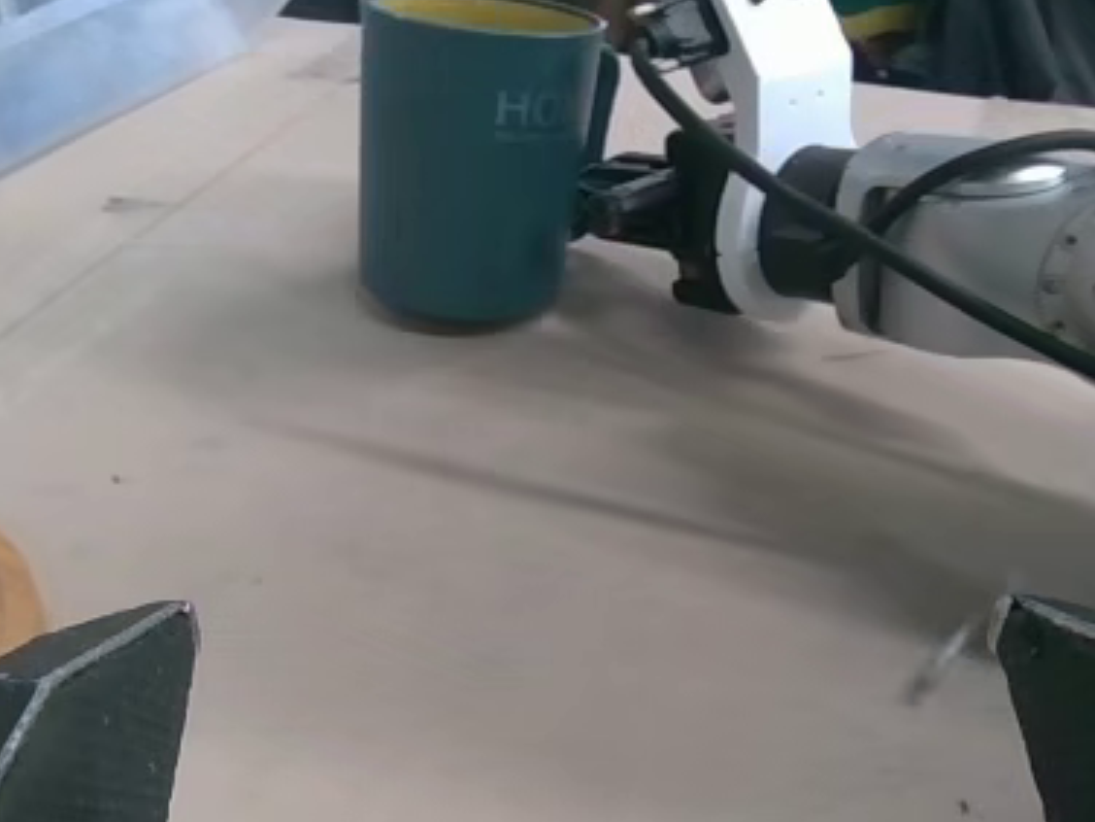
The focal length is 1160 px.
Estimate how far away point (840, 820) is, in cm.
23.7
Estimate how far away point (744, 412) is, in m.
0.362
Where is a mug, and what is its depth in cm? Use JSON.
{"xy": [484, 85], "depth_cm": 34.0}
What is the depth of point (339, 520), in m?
0.312
